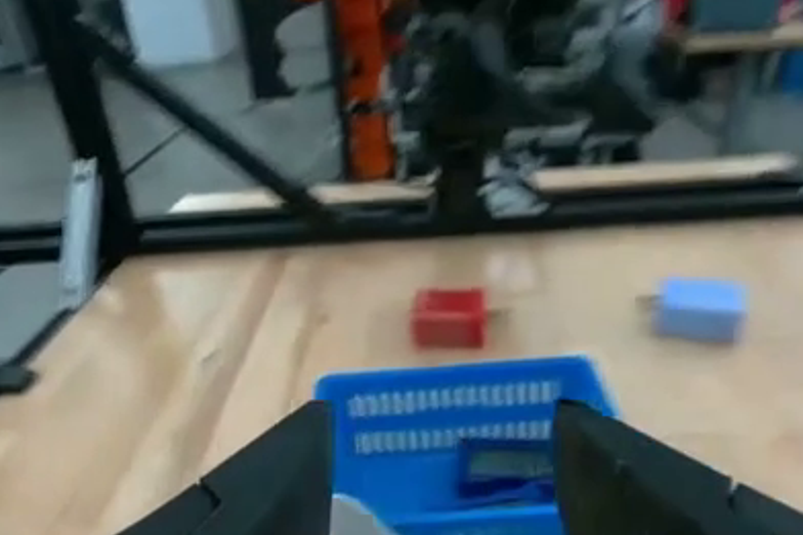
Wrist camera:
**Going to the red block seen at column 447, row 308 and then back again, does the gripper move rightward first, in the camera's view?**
Yes

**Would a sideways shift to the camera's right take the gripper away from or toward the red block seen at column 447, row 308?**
Toward

